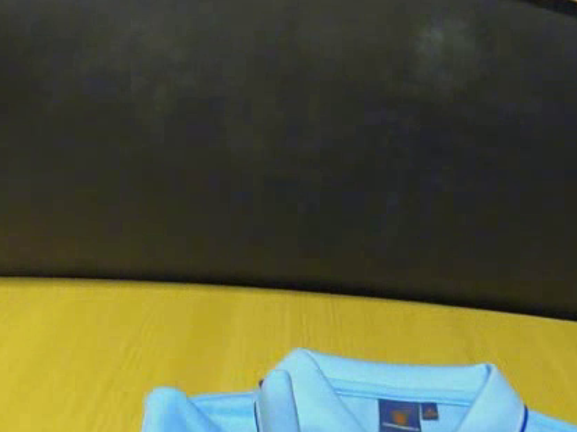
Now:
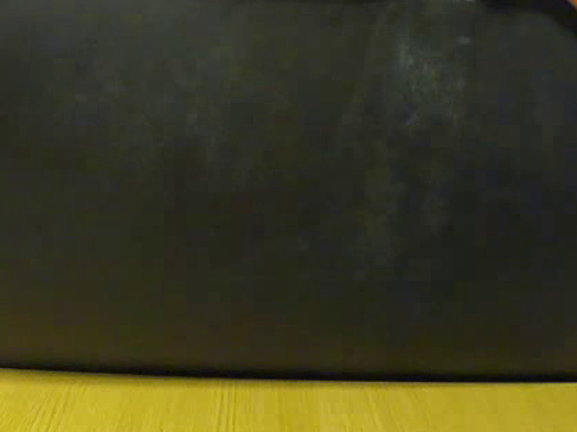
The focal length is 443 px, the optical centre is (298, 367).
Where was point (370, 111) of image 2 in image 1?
[273, 58]
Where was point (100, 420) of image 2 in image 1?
[67, 314]
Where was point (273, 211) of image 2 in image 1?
[200, 142]
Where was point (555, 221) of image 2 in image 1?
[463, 147]
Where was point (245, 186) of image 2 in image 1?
[177, 123]
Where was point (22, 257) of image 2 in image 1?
[16, 185]
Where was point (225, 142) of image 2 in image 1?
[160, 90]
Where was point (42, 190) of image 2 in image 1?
[30, 133]
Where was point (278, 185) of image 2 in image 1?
[203, 121]
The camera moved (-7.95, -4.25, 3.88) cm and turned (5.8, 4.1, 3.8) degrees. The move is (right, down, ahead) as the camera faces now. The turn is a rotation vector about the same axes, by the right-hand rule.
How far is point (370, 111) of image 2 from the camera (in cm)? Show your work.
In image 1: (273, 58)
Lens distortion: too large to triangulate
Depth ≈ 18.6 cm
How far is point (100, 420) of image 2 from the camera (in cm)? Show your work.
In image 1: (67, 314)
Lens distortion: too large to triangulate
Depth ≈ 27.0 cm
